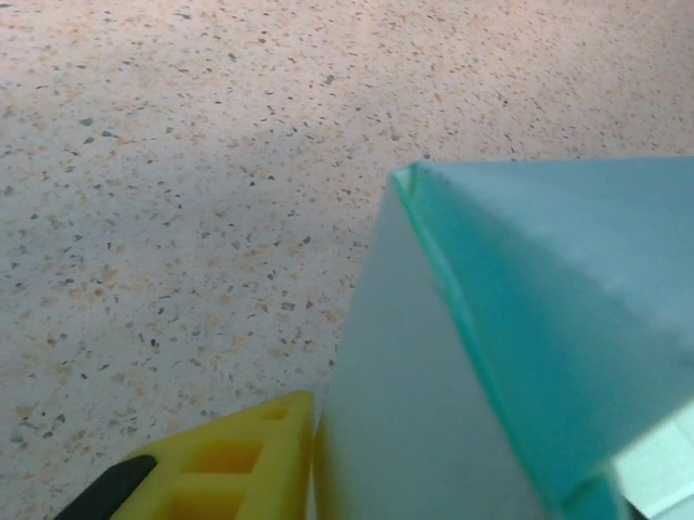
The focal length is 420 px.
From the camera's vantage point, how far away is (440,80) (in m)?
0.23

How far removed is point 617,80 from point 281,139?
24.5 cm

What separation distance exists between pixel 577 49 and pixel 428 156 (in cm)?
17.5

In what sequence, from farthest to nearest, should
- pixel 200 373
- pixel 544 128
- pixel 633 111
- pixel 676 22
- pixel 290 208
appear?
pixel 676 22 > pixel 633 111 > pixel 544 128 > pixel 290 208 > pixel 200 373

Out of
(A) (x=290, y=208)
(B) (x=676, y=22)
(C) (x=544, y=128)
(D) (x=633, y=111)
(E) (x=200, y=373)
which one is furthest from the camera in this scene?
(B) (x=676, y=22)

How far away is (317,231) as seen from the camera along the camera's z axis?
16.7 centimetres

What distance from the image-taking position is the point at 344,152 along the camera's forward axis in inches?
7.45

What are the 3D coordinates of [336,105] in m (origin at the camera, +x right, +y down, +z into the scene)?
(-0.005, -0.073, 0.201)

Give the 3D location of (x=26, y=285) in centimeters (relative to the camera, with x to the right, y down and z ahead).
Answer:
(-10.0, 0.8, 13.0)

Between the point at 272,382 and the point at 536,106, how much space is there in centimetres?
21.6

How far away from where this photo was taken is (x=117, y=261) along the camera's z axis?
14.1 cm

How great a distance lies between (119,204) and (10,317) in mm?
49

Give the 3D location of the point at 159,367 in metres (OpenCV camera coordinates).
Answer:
(-0.058, 0.034, 0.130)

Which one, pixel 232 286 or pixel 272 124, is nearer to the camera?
pixel 232 286

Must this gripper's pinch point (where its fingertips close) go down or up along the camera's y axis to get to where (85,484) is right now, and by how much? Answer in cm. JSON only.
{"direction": "down", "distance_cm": 2.7}

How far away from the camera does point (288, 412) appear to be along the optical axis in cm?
7.9

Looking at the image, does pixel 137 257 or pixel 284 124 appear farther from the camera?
pixel 284 124

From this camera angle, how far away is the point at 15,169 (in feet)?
0.48

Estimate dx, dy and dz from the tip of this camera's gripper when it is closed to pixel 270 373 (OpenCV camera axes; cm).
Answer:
(-2.6, 0.3, 4.5)

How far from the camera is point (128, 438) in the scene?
0.12 meters

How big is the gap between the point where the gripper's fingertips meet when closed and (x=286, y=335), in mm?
58

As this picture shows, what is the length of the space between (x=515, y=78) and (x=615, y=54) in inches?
4.29

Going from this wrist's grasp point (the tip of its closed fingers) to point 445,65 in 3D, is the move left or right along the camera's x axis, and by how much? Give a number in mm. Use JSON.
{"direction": "right", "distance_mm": 54}

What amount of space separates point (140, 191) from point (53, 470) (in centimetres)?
9.2

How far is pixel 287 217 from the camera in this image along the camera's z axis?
16.6 centimetres

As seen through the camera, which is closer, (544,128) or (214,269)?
(214,269)

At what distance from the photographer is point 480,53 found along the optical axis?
0.831 ft
